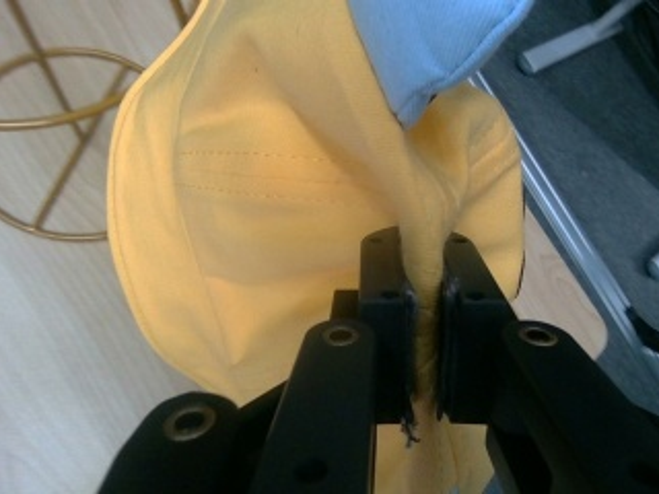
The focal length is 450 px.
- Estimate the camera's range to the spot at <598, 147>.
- Approximately 136.2 cm.
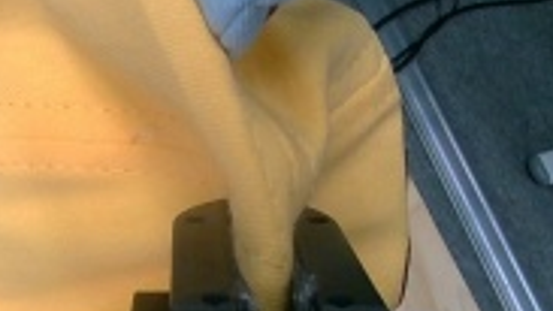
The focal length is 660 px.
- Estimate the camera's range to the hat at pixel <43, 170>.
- Approximately 13.7 cm.
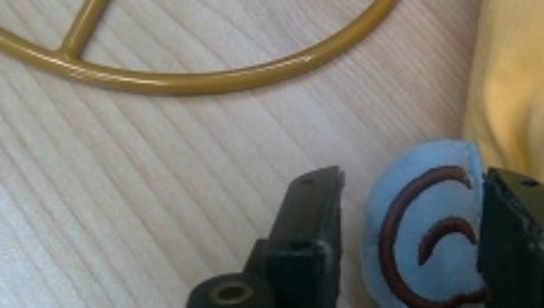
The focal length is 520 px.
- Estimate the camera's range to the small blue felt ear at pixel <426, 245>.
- Approximately 11.4 cm.
